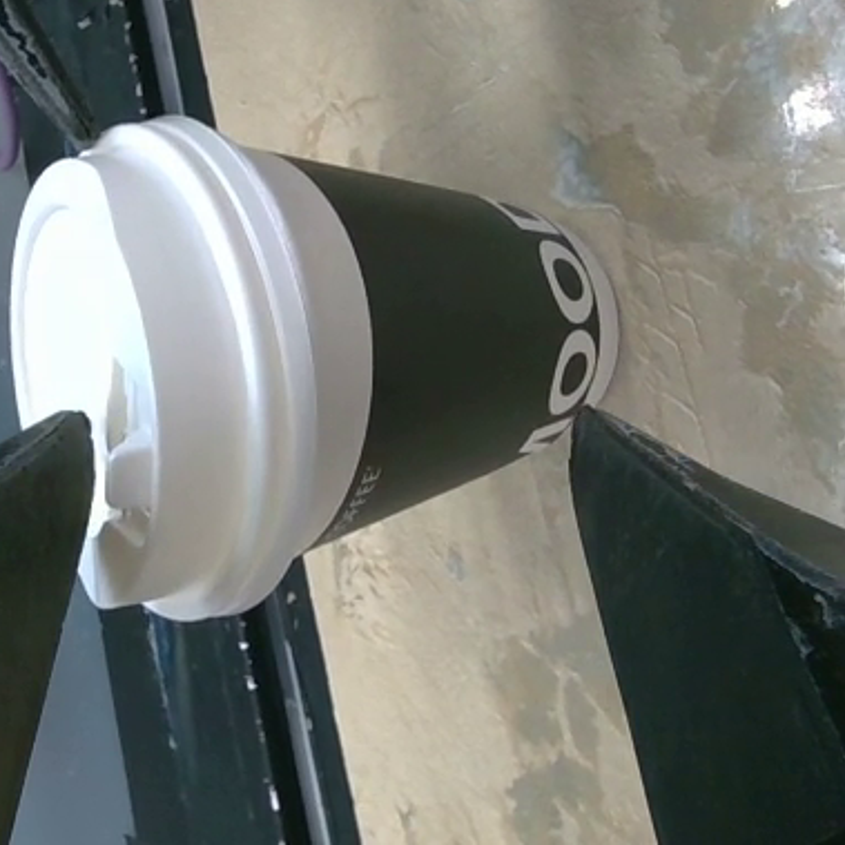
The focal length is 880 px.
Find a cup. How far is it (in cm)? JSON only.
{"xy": [302, 348], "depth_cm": 13.3}
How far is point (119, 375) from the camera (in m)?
0.137
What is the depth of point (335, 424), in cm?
14.1
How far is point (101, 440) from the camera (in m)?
0.147
